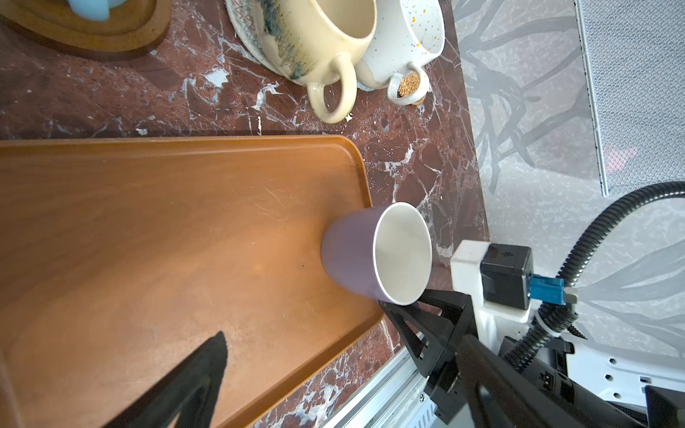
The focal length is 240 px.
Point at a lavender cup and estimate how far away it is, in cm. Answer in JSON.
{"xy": [365, 234], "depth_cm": 21.3}
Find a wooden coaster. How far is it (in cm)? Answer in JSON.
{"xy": [122, 37], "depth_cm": 16.8}
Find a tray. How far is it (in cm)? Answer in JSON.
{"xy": [160, 239], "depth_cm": 17.8}
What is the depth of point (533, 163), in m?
0.563
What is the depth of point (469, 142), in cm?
56.2
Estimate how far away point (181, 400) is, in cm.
7.0
